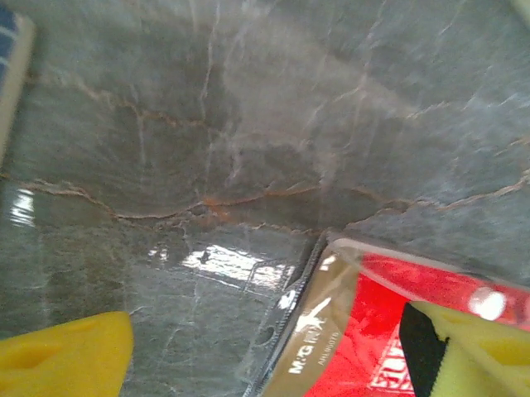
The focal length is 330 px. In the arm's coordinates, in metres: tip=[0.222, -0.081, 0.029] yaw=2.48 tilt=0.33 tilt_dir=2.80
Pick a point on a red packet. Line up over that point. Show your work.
Red packet: at (373, 339)
Where the gripper would land: (248, 284)
Error right in the image: about 0.048 m
Error up in the image: about -0.031 m
Image right, in the arm's axes = (cos(yaw), sin(yaw)) = (cos(2.48), sin(2.48)) = (-0.789, 0.614)
Image up, in the arm's axes = (-sin(yaw), cos(yaw)) = (-0.614, -0.789)
Move = error right * image right + error up * image up = 0.048 * (-0.789, 0.614) + (-0.031) * (-0.614, -0.789) = (-0.019, 0.054) m
New position = tip + move = (0.222, -0.081) + (-0.019, 0.054) = (0.203, -0.027) m
Length of the move = sqrt((-0.019)^2 + 0.054^2) = 0.057 m
Lined up to begin with (within 0.02 m)? 0.057 >= 0.02, so no
